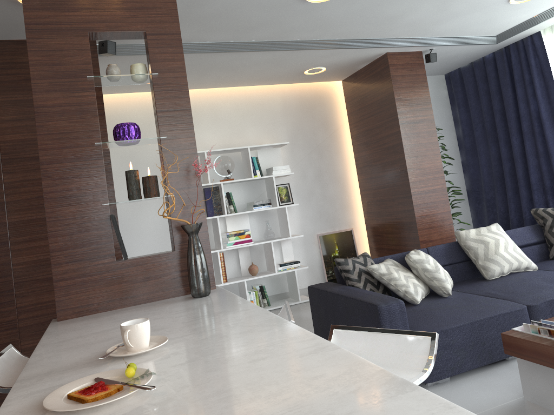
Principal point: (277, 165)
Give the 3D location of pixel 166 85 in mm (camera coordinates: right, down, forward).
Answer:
(-563, -404, 2430)

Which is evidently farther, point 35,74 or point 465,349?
point 465,349

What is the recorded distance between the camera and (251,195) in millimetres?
5594

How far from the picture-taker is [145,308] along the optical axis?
213 centimetres

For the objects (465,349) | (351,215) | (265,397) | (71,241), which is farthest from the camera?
(351,215)

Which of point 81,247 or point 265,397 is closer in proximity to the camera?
point 265,397

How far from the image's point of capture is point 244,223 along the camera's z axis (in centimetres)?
549

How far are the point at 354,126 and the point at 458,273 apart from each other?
2504mm

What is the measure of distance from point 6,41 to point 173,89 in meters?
1.71

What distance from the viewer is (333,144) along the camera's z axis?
6.04 metres

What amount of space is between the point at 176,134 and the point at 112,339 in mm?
1084

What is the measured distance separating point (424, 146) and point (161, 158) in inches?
136

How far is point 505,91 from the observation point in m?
5.67

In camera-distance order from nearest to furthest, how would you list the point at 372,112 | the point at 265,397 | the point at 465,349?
the point at 265,397 < the point at 465,349 < the point at 372,112

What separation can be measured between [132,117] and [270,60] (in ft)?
5.52

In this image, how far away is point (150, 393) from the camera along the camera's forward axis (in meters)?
1.06

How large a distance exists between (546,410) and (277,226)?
12.1 feet

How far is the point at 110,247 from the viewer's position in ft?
7.36

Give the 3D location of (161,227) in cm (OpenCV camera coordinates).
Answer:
(-126, 68, 521)

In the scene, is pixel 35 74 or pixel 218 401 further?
pixel 35 74

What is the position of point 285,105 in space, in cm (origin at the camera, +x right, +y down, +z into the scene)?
(10, -73, 589)

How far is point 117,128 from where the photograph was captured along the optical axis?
235 cm

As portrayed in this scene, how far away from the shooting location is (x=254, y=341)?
4.42ft
